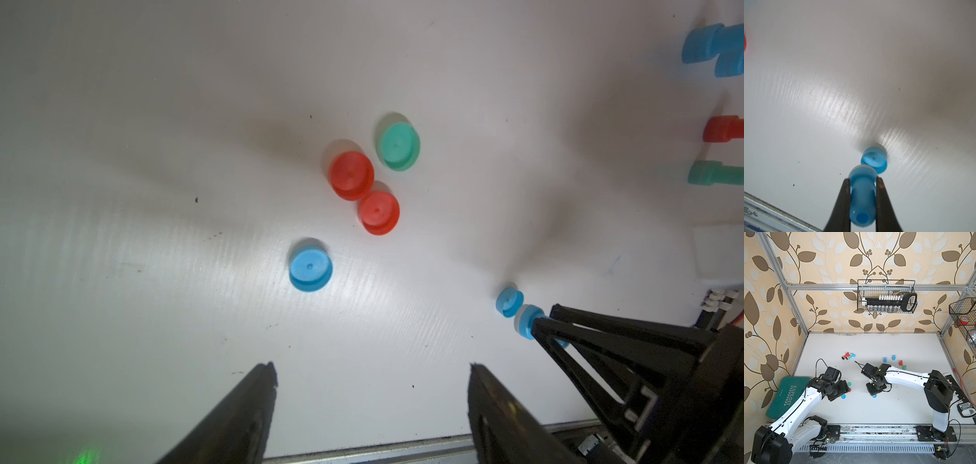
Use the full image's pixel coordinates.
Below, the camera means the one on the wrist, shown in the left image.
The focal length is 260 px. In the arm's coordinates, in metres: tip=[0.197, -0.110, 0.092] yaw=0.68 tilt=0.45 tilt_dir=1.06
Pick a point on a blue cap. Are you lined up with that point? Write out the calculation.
Blue cap: at (310, 268)
Where the gripper would land: (319, 281)
Error right in the image ≈ -0.005 m
Error up in the image ≈ 0.008 m
Image right, in the arm's axes = (cos(yaw), sin(yaw)) = (cos(0.68), sin(0.68)) = (0.778, 0.629)
Image up, in the arm's axes = (-sin(yaw), cos(yaw)) = (-0.629, 0.778)
Move = error right * image right + error up * image up = -0.005 * (0.778, 0.629) + 0.008 * (-0.629, 0.778) = (-0.009, 0.003) m
New position = tip + move = (0.197, -0.110) + (-0.009, 0.003) = (0.188, -0.107) m
Length of the move = sqrt((-0.009)^2 + 0.003^2) = 0.009 m
Lined up (within 0.02 m)? 0.009 < 0.02, so yes
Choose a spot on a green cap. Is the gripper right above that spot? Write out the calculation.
Green cap: at (398, 146)
Where the gripper would land: (319, 281)
Error right in the image ≈ 0.052 m
Error up in the image ≈ 0.076 m
Image right, in the arm's axes = (cos(yaw), sin(yaw)) = (cos(0.68), sin(0.68)) = (0.778, 0.629)
Image up, in the arm's axes = (-sin(yaw), cos(yaw)) = (-0.629, 0.778)
Move = error right * image right + error up * image up = 0.052 * (0.778, 0.629) + 0.076 * (-0.629, 0.778) = (-0.007, 0.092) m
New position = tip + move = (0.197, -0.110) + (-0.007, 0.092) = (0.190, -0.018) m
Length of the move = sqrt((-0.007)^2 + 0.092^2) = 0.092 m
Lined up (within 0.02 m)? 0.092 >= 0.02, so no
